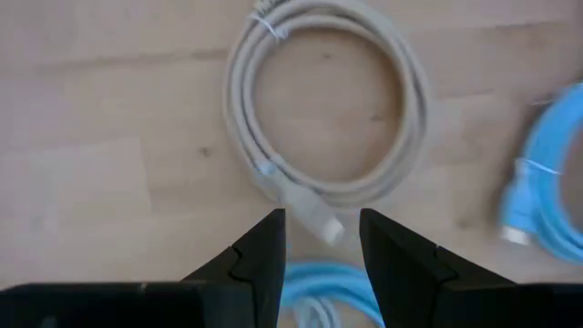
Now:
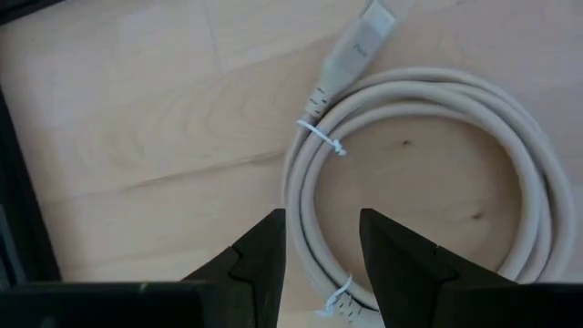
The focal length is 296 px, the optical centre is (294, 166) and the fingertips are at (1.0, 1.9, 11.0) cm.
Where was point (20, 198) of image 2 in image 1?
out of view
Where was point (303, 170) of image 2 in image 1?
[247, 59]
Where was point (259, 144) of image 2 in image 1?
[204, 39]
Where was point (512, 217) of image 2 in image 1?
[396, 119]
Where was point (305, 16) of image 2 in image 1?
out of view
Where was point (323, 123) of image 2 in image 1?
[269, 17]
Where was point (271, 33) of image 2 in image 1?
out of view
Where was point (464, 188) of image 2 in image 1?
[365, 95]
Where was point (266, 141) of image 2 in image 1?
[211, 37]
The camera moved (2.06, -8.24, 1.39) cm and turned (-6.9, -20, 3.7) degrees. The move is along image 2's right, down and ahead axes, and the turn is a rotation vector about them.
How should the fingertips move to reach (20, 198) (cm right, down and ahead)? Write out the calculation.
Match in image 1: out of view, so can't triangulate
Depth ≈ 18.8 cm
Right of the camera ≈ -17.7 cm
Down from the camera ≈ 2.0 cm
From the fingertips = (right, down, depth) − fingertips = (-17.7, 2.0, 18.8) − (1.0, 1.9, 11.0) = (-18.7, 0.1, 7.8) cm
Between the fingers? no
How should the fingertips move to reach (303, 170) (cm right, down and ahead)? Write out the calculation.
Match in image 1: (247, 59)
Lens distortion: small
With the camera's turn undone = (247, 59) rotated by (6.9, 20, -3.7) degrees = (343, 16)
Parallax in y = 16 − 170 = -154 px
Pixels from centre = 16 − 166 = -150 px
Depth = (focal length × move down − pixels from centre × move ahead) / parallax = (296 × (-8.24) − (-150) × 1.39) / (-154) = (-2439.04 − (-208.5)) / (-154) = -2230.54 / (-154) = 14.5 cm
Right of the camera = (x − centre x) × depth / focal length = (303 − 294) × 14.5 / 296 = 0.4 cm
Down from the camera = (y − centre y) × depth / focal length = (170 − 166) × 14.5 / 296 = 0.2 cm
From the fingertips = (right, down, depth) − fingertips = (0.4, 0.2, 14.5) − (1.0, 1.9, 11.0) = (-0.6, -1.7, 3.5) cm
Between the fingers? no
